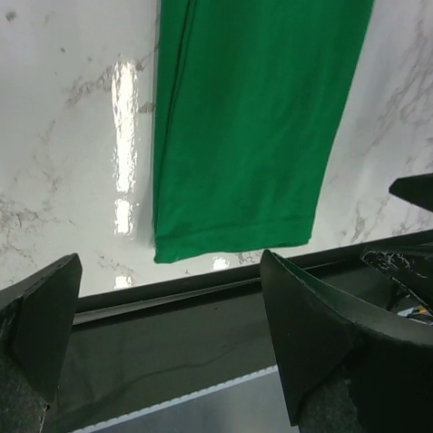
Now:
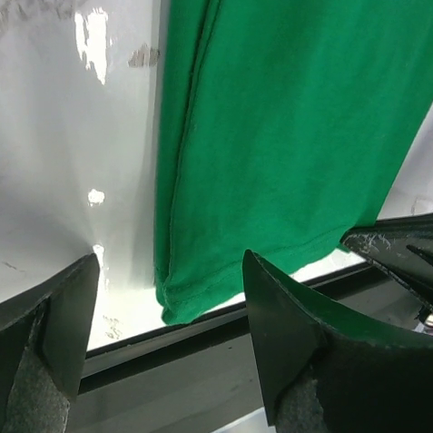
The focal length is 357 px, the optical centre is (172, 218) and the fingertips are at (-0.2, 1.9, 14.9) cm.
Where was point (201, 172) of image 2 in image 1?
[176, 168]
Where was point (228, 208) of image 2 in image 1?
[196, 193]
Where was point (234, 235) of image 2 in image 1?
[202, 211]
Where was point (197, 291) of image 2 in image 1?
[175, 243]
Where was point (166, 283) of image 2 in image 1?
[156, 235]
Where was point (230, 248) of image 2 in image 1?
[199, 219]
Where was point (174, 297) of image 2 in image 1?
[159, 243]
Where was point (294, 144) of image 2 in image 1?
[238, 155]
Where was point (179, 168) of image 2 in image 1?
[163, 166]
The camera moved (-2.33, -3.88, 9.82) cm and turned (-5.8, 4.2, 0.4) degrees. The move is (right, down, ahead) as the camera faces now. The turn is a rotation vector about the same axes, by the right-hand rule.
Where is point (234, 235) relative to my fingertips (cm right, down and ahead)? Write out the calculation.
Match in image 1: (202, 211)
Lens distortion: small
Without the rotation = (202, 211) rotated by (5.8, -4.2, -0.4) degrees = (176, 175)
Parallax in y = 175 - 235 = -60 px
Pixels from centre = 175 - 218 = -43 px
Depth = (focal length * move down - pixels from centre * move ahead) / parallax = (357 * (-3.88) - (-43) * 9.82) / (-60) = (-1385.16 - (-422.26)) / (-60) = -962.9 / (-60) = 16.0 cm
Right of the camera = (x - centre x) * depth / focal length = (234 - 172) * 16.0 / 357 = 2.8 cm
Down from the camera = (y - centre y) * depth / focal length = (235 - 218) * 16.0 / 357 = 0.8 cm
From the fingertips = (right, down, depth) - fingertips = (2.8, 0.8, 16.0) - (-0.2, 1.9, 14.9) = (3.0, -1.1, 1.1) cm
Would the fingertips close on that exact spot? no
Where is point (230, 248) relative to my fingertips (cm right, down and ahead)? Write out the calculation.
Match in image 1: (199, 219)
Lens distortion: small
Without the rotation = (199, 219) rotated by (5.8, -4.2, -0.4) degrees = (173, 183)
Parallax in y = 183 - 248 = -65 px
Pixels from centre = 183 - 218 = -35 px
Depth = (focal length * move down - pixels from centre * move ahead) / parallax = (357 * (-3.88) - (-35) * 9.82) / (-65) = (-1385.16 - (-343.7)) / (-65) = -1041.46 / (-65) = 16.0 cm
Right of the camera = (x - centre x) * depth / focal length = (230 - 172) * 16.0 / 357 = 2.6 cm
Down from the camera = (y - centre y) * depth / focal length = (248 - 218) * 16.0 / 357 = 1.3 cm
From the fingertips = (right, down, depth) - fingertips = (2.6, 1.3, 16.0) - (-0.2, 1.9, 14.9) = (2.8, -0.6, 1.1) cm
Would the fingertips close on that exact spot? maybe
